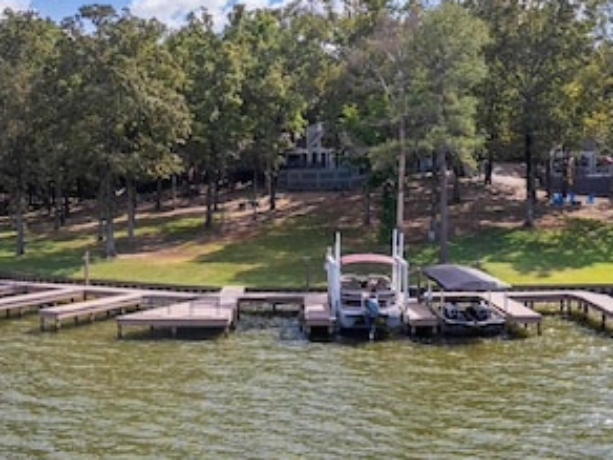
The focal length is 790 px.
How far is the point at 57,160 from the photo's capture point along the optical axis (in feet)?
163

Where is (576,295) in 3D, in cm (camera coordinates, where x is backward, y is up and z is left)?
(-3807, -300, -1256)

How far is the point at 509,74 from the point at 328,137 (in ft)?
45.9

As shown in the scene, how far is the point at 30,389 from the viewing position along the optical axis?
24.0 metres

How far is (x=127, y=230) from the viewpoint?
60897 millimetres

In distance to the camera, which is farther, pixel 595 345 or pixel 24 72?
pixel 24 72

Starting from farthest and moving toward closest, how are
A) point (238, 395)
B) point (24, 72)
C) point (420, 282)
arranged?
point (24, 72) → point (420, 282) → point (238, 395)

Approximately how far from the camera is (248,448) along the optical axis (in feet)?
62.7

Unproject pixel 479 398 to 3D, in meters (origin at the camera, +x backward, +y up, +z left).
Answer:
(-23.50, -4.83, -4.97)

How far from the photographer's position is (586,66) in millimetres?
55243

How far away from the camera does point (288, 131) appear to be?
210 feet

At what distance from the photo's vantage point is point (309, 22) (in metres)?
60.2

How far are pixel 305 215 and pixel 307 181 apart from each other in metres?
15.2

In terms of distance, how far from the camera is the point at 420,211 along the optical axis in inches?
2453

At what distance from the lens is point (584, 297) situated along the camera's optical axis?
3729cm

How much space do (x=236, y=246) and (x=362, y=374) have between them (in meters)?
27.7

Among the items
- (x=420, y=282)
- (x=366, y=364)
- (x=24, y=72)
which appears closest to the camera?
(x=366, y=364)

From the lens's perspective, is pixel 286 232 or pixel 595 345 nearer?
pixel 595 345

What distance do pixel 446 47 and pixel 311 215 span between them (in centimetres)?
1994

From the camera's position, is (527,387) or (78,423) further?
(527,387)

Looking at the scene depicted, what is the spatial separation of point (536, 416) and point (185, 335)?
51.4ft

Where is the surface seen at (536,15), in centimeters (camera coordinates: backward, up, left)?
(-5441, 1461, -1558)

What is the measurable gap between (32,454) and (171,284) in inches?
939
